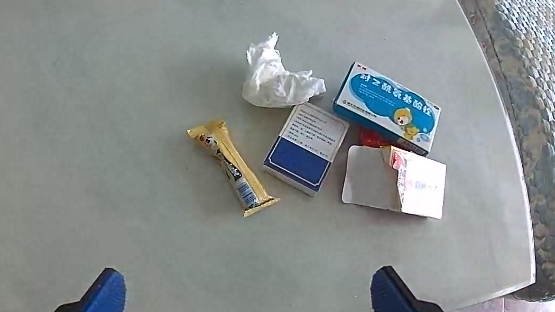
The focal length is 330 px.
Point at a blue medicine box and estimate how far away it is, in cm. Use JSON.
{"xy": [302, 155], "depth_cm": 31.2}
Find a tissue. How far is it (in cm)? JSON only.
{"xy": [270, 85], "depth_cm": 31.1}
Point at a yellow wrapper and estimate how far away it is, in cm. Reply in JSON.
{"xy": [211, 136], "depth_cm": 31.7}
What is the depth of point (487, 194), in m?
0.321
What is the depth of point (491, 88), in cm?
35.9
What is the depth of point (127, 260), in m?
0.307
